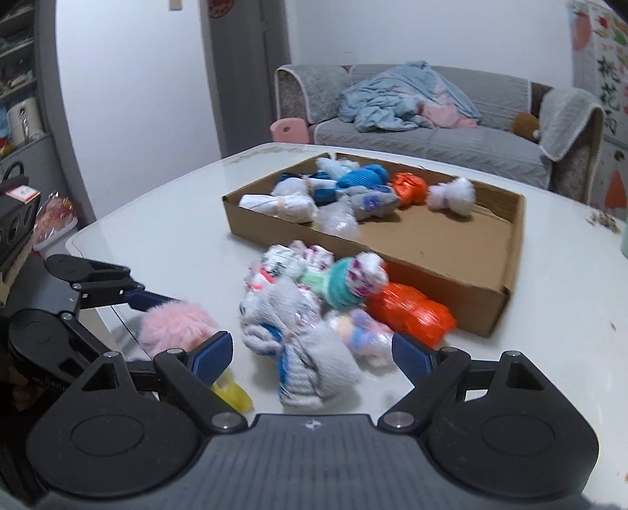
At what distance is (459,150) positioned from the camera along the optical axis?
1033 mm

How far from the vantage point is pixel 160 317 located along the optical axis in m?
0.183

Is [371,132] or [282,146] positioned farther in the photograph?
[371,132]

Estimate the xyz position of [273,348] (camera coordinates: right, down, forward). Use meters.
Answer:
(-0.022, 0.048, 0.170)

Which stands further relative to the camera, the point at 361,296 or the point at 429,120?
the point at 429,120

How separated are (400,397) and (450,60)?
1.907 metres

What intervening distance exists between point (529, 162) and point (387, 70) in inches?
39.41

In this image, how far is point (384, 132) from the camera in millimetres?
1216

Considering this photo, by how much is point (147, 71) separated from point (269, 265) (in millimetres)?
1484

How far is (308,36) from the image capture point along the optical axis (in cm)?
167.0

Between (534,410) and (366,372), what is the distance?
0.491ft

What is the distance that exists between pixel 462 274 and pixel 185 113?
158.9cm

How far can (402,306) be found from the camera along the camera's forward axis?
0.196m

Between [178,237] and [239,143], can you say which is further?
[239,143]

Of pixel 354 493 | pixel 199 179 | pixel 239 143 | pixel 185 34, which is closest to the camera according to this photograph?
pixel 354 493

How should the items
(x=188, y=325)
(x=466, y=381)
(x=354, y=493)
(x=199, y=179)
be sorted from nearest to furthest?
(x=354, y=493) < (x=466, y=381) < (x=188, y=325) < (x=199, y=179)

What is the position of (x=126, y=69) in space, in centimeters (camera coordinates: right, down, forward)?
(-87.6, -95.1, 92.8)

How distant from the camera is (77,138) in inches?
34.38

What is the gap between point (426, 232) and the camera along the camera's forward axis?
317 mm

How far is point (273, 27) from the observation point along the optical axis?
1634 millimetres

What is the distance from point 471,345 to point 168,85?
1.647 meters

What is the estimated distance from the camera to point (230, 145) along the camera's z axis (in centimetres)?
168.1

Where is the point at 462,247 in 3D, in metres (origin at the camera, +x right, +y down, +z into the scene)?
(0.165, -0.024, 0.288)
